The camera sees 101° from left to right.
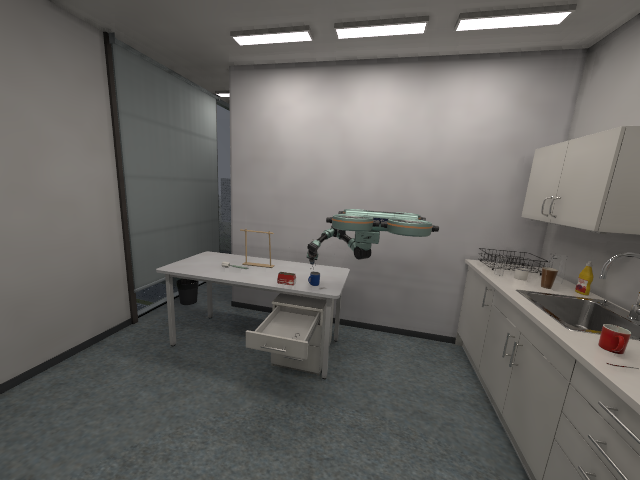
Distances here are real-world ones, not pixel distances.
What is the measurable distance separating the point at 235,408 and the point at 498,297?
2.003 meters

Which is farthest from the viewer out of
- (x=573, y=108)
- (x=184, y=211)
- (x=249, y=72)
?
(x=184, y=211)

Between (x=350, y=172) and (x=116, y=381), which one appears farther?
(x=350, y=172)

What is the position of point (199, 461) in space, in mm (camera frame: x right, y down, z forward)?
(-665, 1222, 1445)

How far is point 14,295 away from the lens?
6.000 feet

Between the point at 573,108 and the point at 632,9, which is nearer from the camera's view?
the point at 632,9

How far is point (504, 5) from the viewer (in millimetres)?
1652

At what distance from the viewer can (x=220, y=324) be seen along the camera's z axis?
2.837 m

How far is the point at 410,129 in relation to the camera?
8.046 ft

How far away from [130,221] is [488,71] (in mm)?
3551

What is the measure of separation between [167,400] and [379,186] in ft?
8.093

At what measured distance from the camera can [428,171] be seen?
2483 mm

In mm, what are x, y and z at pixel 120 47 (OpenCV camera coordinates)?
(-1771, -1709, 2326)

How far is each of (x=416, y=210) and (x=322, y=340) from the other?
1508 millimetres

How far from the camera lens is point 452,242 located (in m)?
2.549

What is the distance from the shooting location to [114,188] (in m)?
2.437

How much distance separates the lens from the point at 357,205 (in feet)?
8.831

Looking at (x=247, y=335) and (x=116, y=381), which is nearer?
(x=247, y=335)

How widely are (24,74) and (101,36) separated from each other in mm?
755

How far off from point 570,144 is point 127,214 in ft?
11.871

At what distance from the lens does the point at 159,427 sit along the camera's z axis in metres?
1.629

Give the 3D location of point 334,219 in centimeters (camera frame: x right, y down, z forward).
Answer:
(8.5, -12.0, 153.9)

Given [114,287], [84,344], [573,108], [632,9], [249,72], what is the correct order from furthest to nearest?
[249,72] > [114,287] > [84,344] > [573,108] > [632,9]
